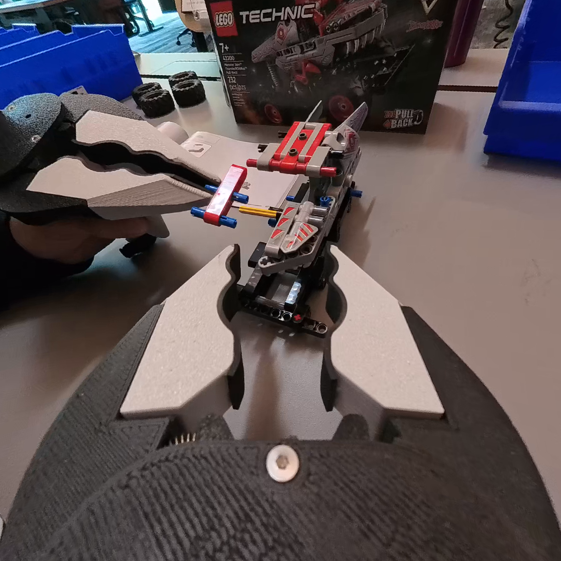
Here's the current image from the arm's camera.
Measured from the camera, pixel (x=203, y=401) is 6.7 centimetres away.
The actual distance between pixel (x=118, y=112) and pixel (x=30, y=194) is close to 6.8 centimetres.
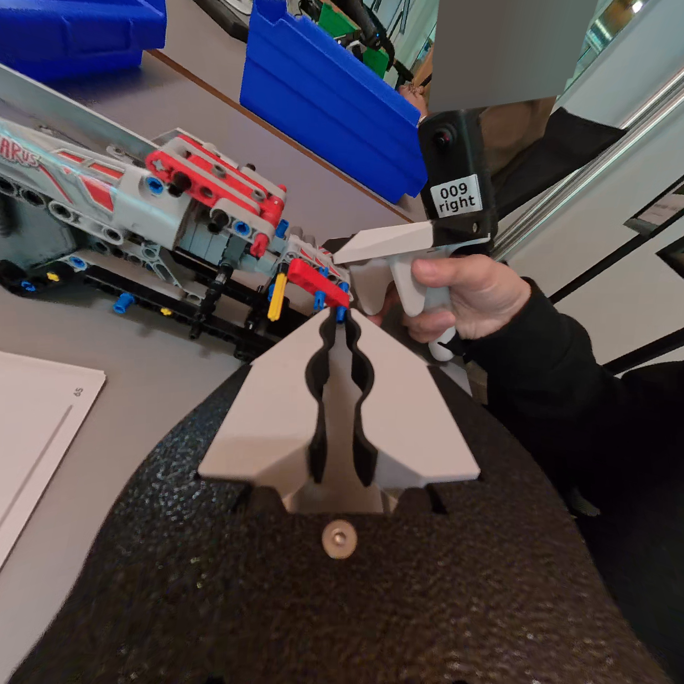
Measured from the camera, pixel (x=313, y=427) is 7.5 centimetres away.
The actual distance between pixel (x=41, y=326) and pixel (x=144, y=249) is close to 6.3 centimetres.
